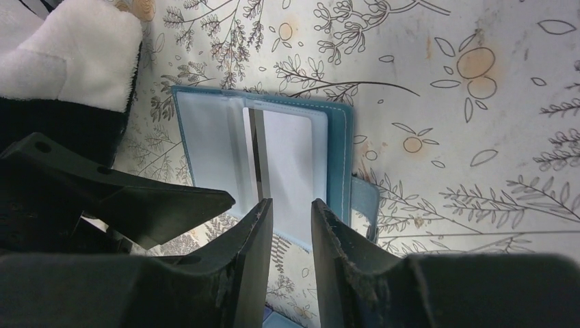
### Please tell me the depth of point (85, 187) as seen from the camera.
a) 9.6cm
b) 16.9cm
b

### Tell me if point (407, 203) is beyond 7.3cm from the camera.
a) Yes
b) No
a

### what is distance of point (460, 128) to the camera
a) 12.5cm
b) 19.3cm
a

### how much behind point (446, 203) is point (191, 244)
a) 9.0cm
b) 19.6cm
b

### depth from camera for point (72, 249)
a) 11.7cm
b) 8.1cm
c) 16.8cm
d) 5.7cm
c

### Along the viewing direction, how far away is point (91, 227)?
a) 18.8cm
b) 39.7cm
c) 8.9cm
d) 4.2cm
a

